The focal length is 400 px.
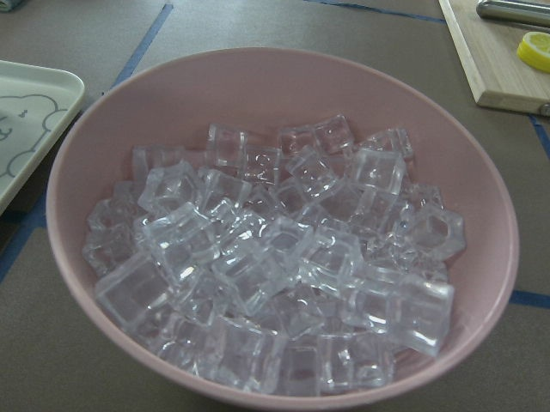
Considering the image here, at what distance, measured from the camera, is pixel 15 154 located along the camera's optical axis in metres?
0.292

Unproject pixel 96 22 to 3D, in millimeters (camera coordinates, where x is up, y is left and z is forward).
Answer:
(198, 191, 425)

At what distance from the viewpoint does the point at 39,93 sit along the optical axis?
1.107ft

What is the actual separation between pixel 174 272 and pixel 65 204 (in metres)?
0.053

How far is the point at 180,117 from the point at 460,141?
158 mm

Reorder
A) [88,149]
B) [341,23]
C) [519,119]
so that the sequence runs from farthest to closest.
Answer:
[341,23] → [519,119] → [88,149]

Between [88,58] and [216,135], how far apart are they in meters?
0.221

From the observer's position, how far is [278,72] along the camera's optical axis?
0.248 meters

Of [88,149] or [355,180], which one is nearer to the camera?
[88,149]

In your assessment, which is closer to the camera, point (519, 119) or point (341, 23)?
point (519, 119)

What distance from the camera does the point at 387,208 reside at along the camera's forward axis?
218 millimetres

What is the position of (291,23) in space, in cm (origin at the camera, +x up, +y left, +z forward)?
(21.6, -1.9, 46.7)

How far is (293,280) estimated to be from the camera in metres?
0.181

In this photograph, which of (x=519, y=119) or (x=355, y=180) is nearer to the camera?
(x=355, y=180)

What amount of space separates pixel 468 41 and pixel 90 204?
1.453 feet

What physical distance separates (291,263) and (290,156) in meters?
0.088

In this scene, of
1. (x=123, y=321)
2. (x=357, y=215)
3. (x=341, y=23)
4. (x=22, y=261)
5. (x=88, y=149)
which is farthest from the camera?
(x=341, y=23)

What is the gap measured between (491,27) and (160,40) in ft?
1.274

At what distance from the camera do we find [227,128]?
248 millimetres

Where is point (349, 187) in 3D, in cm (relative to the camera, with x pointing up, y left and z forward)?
(1.2, -4.2, 22.8)

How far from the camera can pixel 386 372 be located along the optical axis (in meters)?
0.156

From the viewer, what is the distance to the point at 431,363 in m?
0.152

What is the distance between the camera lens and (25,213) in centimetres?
26.3
